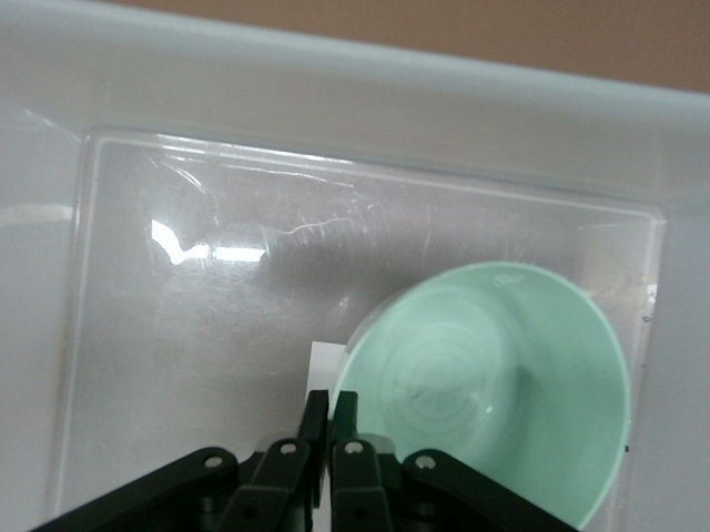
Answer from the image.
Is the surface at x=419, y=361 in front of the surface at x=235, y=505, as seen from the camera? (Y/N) N
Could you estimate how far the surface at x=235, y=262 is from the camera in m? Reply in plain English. 0.214 m, roughly.
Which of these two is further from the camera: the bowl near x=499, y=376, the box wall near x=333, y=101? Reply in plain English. The bowl sits farther back.
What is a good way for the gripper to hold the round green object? Pinch it by the rim
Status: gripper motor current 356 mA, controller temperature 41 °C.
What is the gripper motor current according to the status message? 356 mA
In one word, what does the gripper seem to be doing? Grasping
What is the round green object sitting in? A translucent plastic bin
